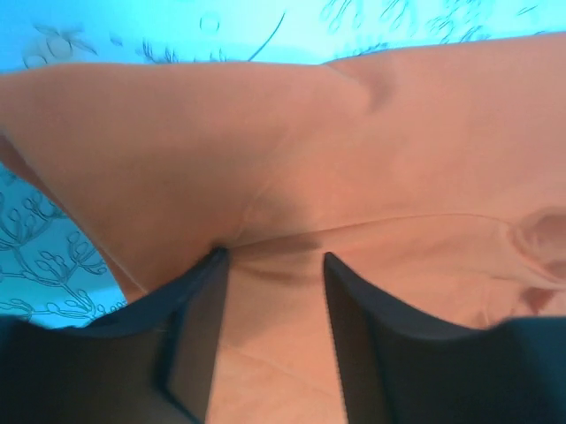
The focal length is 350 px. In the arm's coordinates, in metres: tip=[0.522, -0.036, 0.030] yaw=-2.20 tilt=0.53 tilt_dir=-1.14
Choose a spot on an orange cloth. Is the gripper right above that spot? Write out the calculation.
Orange cloth: at (411, 162)
Where the gripper would land: (271, 254)
Gap right in the picture ≈ 0.063 m
Gap up in the picture ≈ 0.037 m
Picture right, in the arm's axes = (cos(yaw), sin(yaw)) = (cos(-2.20), sin(-2.20)) = (-0.589, -0.808)
Picture up, in the arm's axes = (-sin(yaw), cos(yaw)) = (0.808, -0.589)
Move = gap right × picture right + gap up × picture up = 0.063 × (-0.589, -0.808) + 0.037 × (0.808, -0.589) = (-0.007, -0.073) m
Goal = tip + move = (0.522, -0.036) + (-0.007, -0.073) = (0.515, -0.109) m
Distance to move = √((-0.007)² + (-0.073)²) = 0.073 m
Lined up (within 0.02 m)? 0.073 ≥ 0.02, so no
